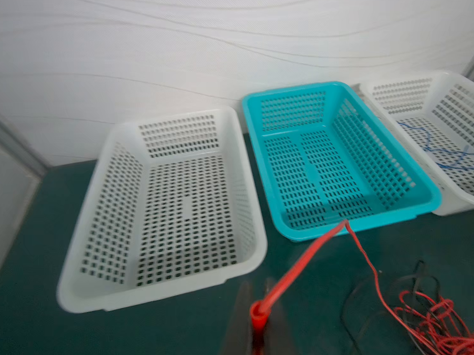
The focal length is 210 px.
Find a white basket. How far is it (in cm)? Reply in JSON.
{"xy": [169, 234], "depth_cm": 41.0}
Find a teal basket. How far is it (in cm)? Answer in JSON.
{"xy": [337, 169], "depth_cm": 49.1}
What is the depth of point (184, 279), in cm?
26.3
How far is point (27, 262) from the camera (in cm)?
39.1
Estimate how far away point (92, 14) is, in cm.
35.8
